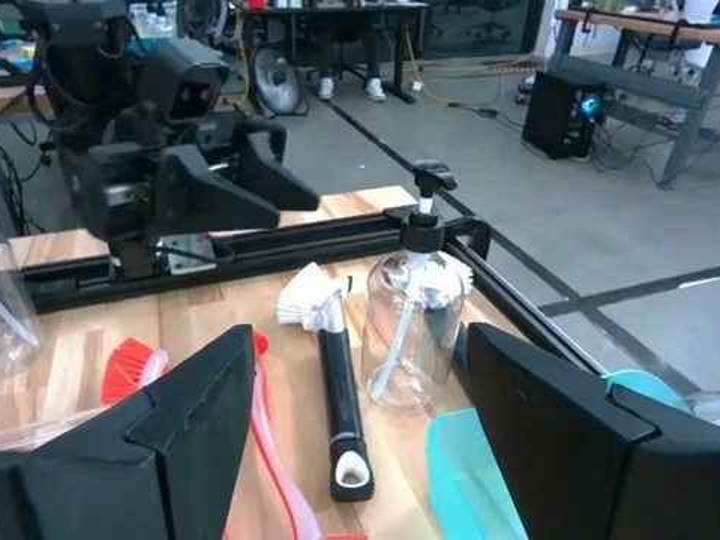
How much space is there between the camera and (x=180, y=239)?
56.1 cm

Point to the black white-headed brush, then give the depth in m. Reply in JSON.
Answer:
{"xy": [336, 393], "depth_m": 0.392}

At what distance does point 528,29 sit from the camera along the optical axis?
563.7cm

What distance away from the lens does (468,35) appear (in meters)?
5.459

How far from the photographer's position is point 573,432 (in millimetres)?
72

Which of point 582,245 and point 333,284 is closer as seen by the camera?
point 333,284

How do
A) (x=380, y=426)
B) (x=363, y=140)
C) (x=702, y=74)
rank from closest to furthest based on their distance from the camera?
(x=380, y=426) < (x=702, y=74) < (x=363, y=140)

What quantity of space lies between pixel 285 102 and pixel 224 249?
141.74 inches

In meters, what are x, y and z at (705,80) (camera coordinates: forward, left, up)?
(2.666, -1.819, 1.001)

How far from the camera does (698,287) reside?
6.839ft

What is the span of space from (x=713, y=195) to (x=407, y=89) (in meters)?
2.772

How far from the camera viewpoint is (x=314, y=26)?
4.286 m

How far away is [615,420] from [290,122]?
400.4 centimetres

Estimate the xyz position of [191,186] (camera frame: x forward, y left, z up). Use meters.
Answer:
(0.267, 0.095, 0.047)

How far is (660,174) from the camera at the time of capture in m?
3.075

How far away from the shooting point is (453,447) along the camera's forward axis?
1.127 ft

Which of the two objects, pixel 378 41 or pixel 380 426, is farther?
pixel 378 41

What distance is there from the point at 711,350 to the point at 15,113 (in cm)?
230.3
